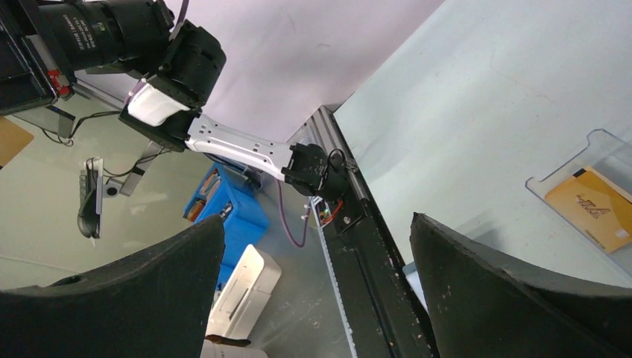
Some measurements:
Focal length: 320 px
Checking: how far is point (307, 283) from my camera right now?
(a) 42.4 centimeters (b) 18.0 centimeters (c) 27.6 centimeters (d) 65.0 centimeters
(d) 65.0 centimeters

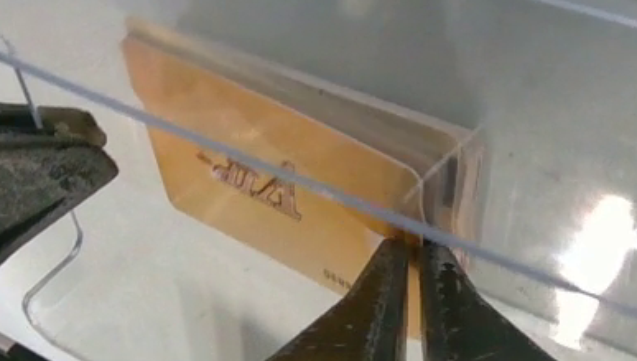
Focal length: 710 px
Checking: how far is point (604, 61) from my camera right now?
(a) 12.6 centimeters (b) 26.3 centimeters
(a) 12.6 centimeters

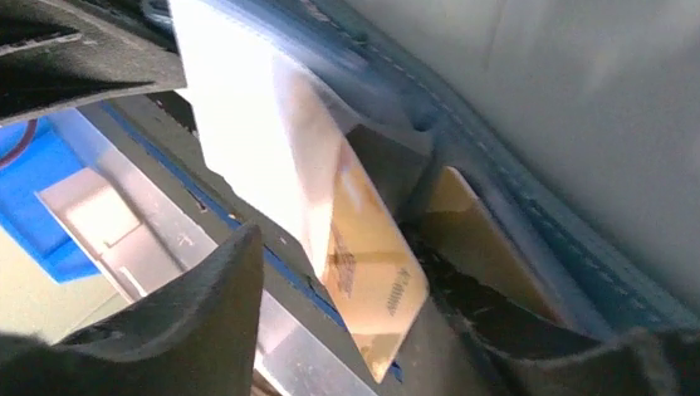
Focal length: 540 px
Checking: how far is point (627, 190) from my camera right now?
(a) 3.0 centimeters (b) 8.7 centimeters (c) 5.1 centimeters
(b) 8.7 centimeters

